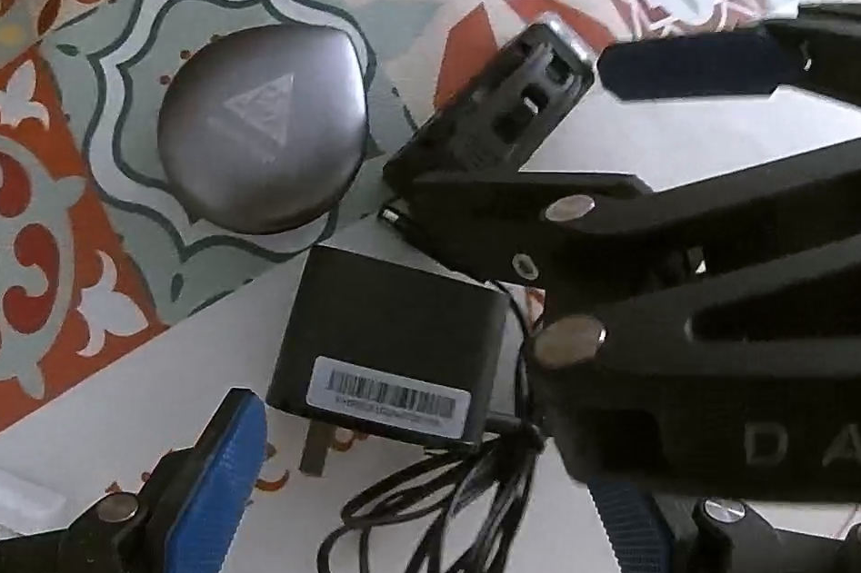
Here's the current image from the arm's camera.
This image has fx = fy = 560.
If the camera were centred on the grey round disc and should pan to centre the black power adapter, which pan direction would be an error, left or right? Left.
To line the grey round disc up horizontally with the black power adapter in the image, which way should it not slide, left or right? Left.
